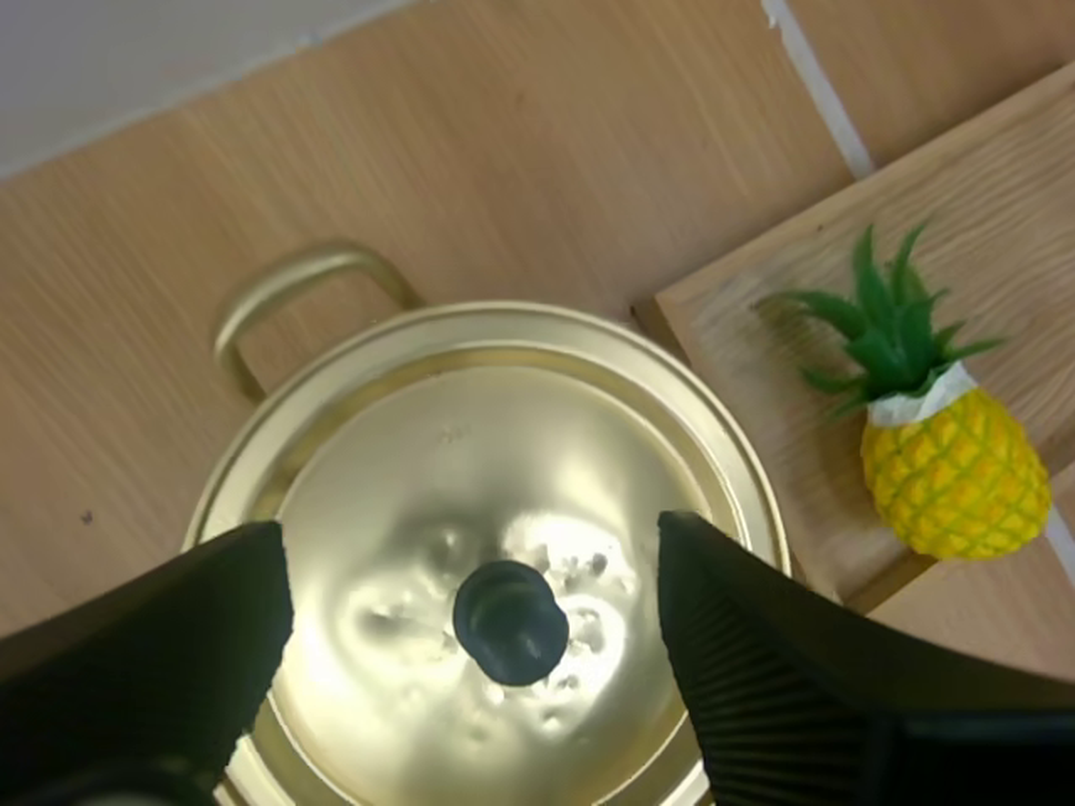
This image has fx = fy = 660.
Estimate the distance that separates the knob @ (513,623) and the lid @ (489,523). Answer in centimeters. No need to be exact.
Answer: Straight line: 3 centimeters.
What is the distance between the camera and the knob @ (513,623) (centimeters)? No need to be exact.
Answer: Roughly 15 centimeters from the viewpoint.
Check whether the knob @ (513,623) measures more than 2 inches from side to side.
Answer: no
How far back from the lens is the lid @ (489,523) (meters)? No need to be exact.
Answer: It's 0.18 meters away.
